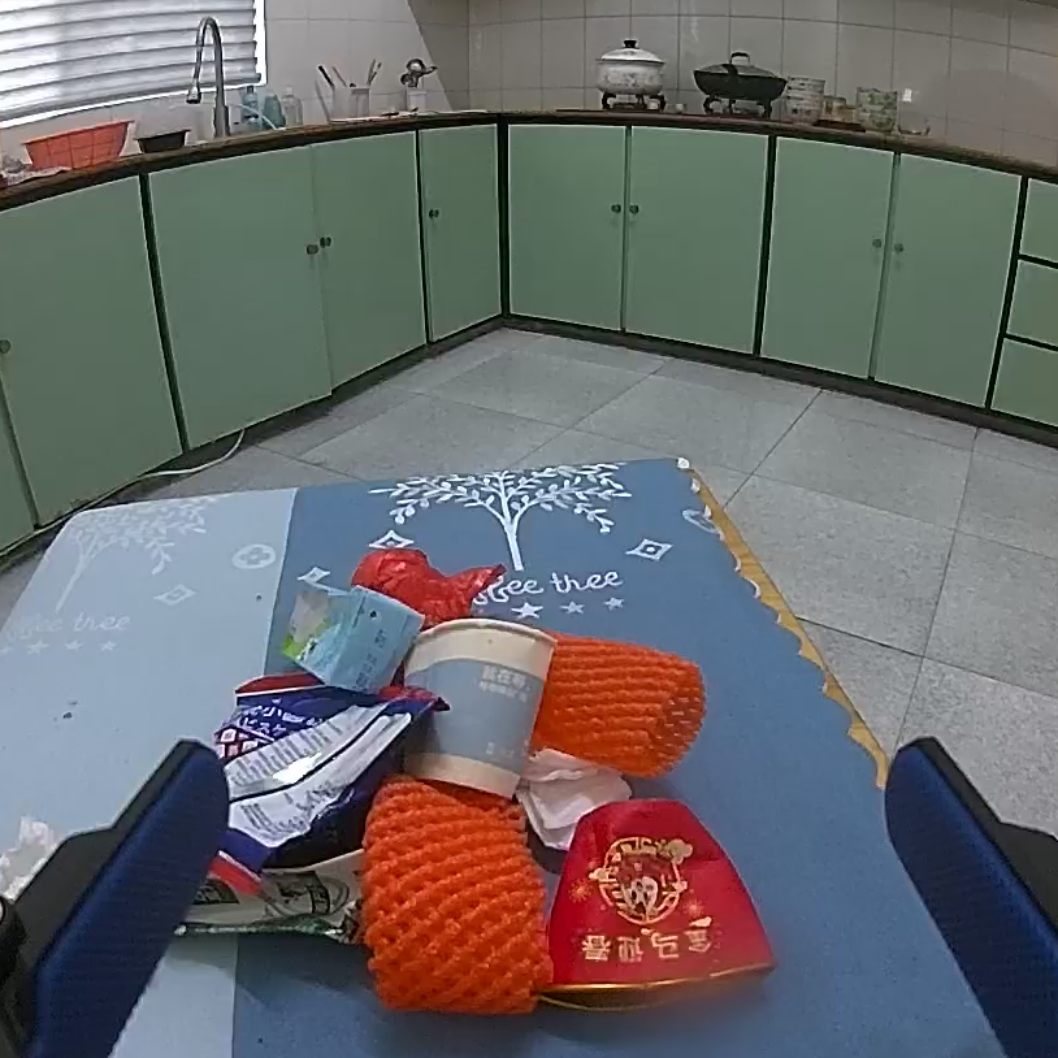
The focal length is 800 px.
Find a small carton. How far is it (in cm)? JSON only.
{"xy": [347, 633], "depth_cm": 36.6}
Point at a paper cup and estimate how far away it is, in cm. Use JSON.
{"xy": [484, 706], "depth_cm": 34.2}
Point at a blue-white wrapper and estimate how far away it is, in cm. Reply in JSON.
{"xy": [308, 764], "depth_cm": 32.6}
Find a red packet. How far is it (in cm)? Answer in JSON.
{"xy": [659, 907], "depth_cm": 29.2}
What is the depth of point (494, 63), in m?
2.931
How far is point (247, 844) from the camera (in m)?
0.275
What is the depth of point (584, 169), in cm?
241.5
